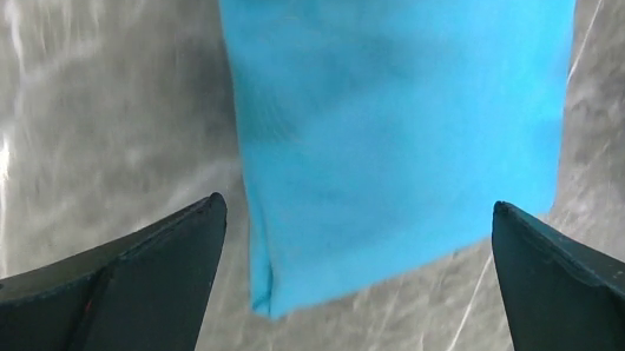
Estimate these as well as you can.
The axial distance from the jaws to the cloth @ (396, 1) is 10.2 centimeters.
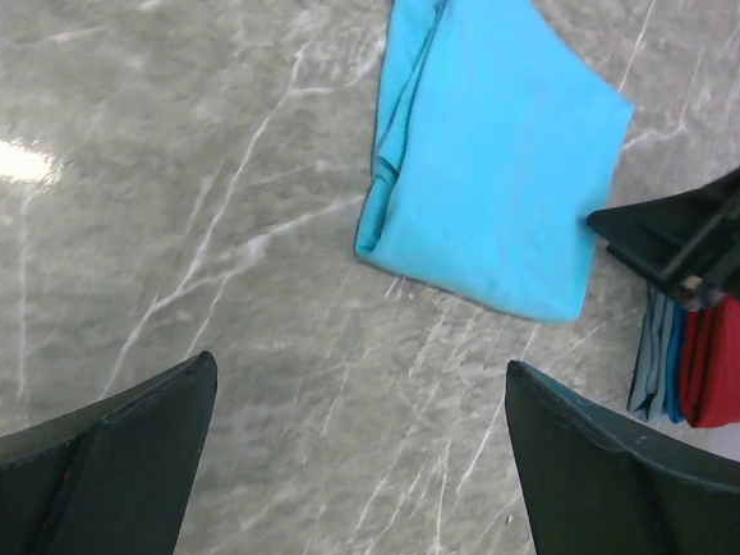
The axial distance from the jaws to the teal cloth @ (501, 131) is 25.1 centimeters.
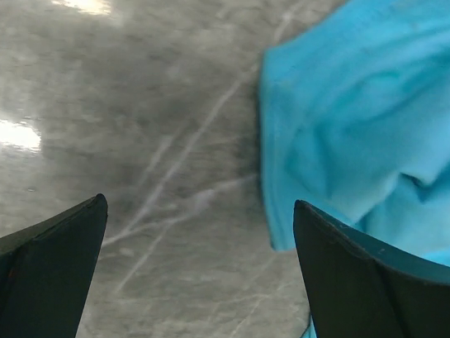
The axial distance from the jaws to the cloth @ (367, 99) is 7.2 centimeters.
